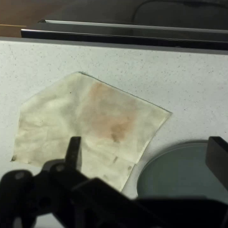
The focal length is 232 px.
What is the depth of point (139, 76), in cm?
42.7
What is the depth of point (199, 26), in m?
0.554
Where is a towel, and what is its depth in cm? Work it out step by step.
Location: (91, 111)
Opposite edges: (20, 109), (148, 144)
Apparent span = √((148 − 20)² + (144 − 109)²) = 133 px
Real span ≈ 28.8 cm
Distance from the camera = focal length × real span ÷ apparent span = 232 × 28.8 ÷ 133 = 50.2 cm
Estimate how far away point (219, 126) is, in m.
0.461
